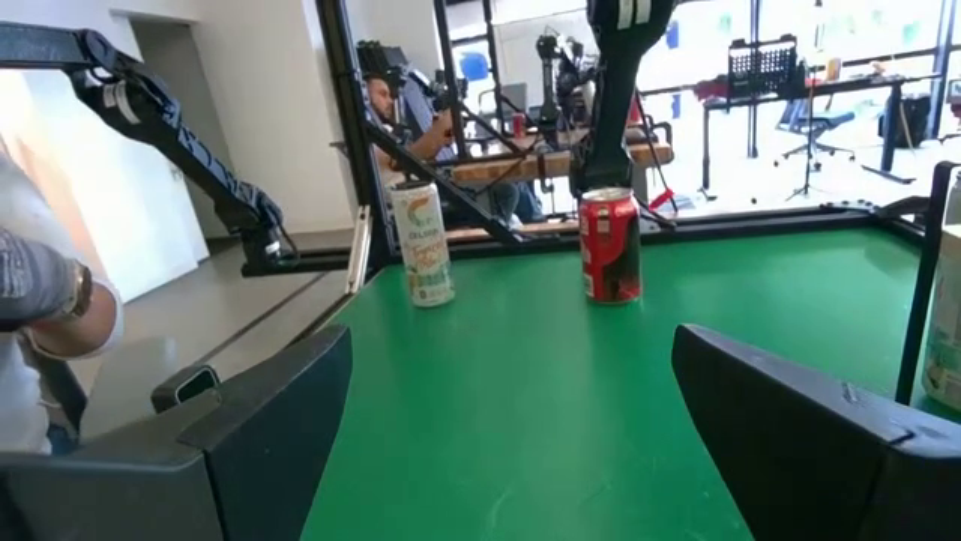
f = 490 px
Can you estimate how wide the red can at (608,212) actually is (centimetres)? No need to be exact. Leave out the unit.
6
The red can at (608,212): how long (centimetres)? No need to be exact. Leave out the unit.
13
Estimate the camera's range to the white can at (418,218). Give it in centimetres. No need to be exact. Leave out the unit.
60
